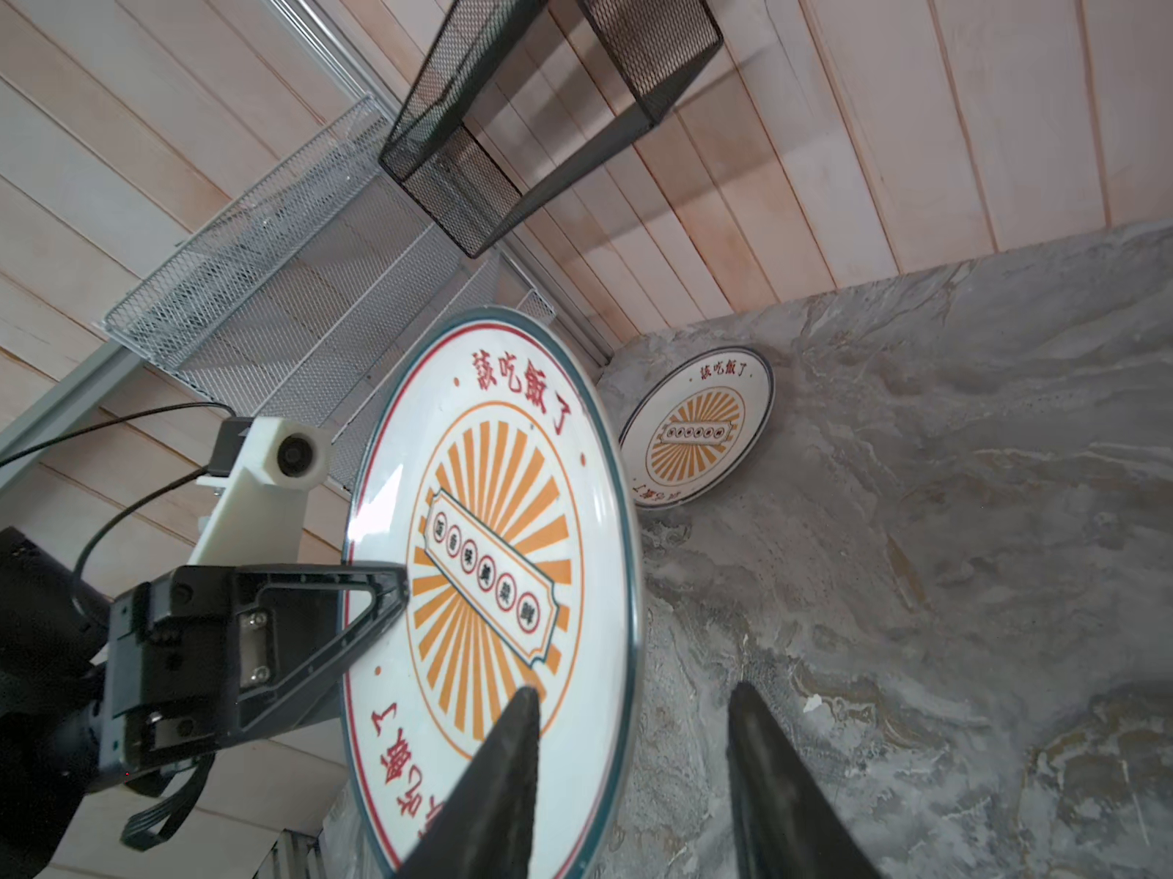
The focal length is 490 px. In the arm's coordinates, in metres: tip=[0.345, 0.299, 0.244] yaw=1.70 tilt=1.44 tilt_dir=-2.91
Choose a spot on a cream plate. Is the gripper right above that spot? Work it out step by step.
Cream plate: at (492, 502)
Going straight down, the gripper lands at: (641, 722)
Error right in the image: about -0.046 m
Error up in the image: about 0.075 m
Image right, in the arm's axes = (cos(yaw), sin(yaw)) = (cos(1.70), sin(1.70)) = (-0.129, 0.992)
Image up, in the arm's axes = (-sin(yaw), cos(yaw)) = (-0.992, -0.129)
Move = error right * image right + error up * image up = -0.046 * (-0.129, 0.992) + 0.075 * (-0.992, -0.129) = (-0.068, -0.055) m
Target = tip + move = (0.345, 0.299) + (-0.068, -0.055) = (0.277, 0.244) m
Distance to move = sqrt((-0.068)^2 + (-0.055)^2) = 0.087 m
Lined up (within 0.02 m)? 0.087 >= 0.02, so no
